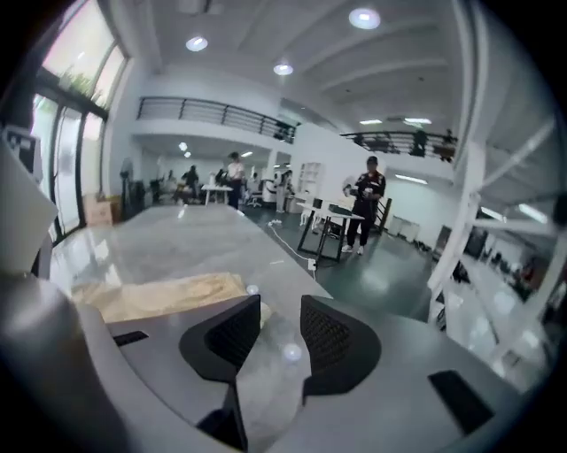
- the spot at pixel 263,207 z distance from camera: 4.94 meters
- depth of the spot at pixel 337,231: 3.10 meters
- the spot at pixel 280,209 observed depth: 4.73 meters
- nearest pick (the spot at pixel 306,251, the spot at pixel 245,293): the spot at pixel 245,293
- camera range to the spot at pixel 264,207: 4.93 meters
- depth at the spot at pixel 213,132: 3.62 meters
